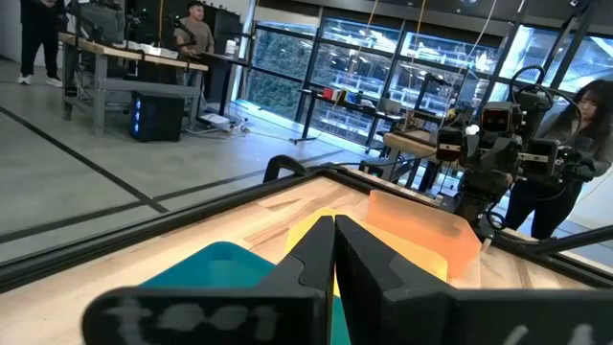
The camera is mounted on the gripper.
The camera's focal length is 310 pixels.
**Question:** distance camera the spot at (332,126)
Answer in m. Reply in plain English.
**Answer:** The spot at (332,126) has a depth from the camera of 4.9 m.

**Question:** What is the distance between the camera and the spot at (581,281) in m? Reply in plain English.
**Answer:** In this image, the depth of the spot at (581,281) is roughly 0.6 m.

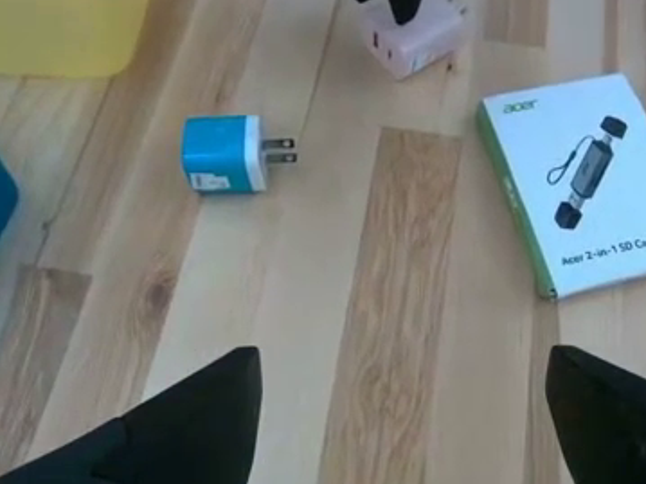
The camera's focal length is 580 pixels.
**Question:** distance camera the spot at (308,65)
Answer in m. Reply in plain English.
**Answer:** The spot at (308,65) has a depth from the camera of 0.4 m.

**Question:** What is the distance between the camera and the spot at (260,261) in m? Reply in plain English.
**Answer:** In this image, the depth of the spot at (260,261) is roughly 0.3 m.

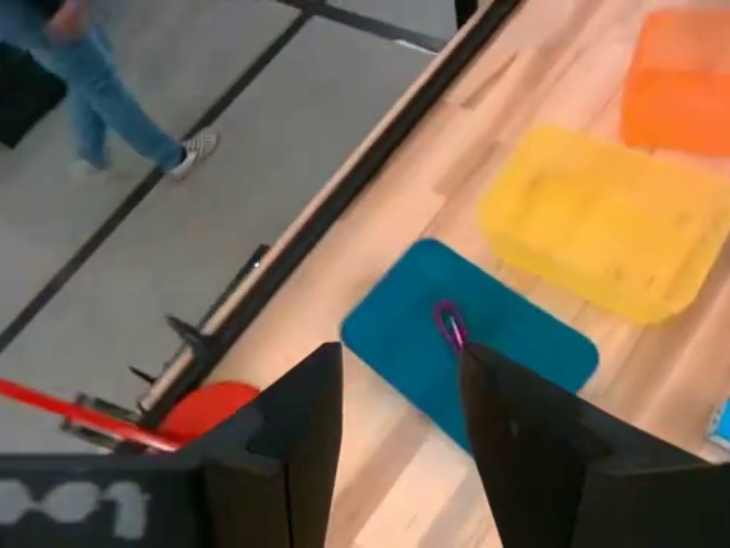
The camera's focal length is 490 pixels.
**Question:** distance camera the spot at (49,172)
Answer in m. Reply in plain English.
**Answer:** The spot at (49,172) has a depth from the camera of 2.2 m.

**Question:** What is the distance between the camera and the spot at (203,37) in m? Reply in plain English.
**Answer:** In this image, the depth of the spot at (203,37) is roughly 2.3 m.

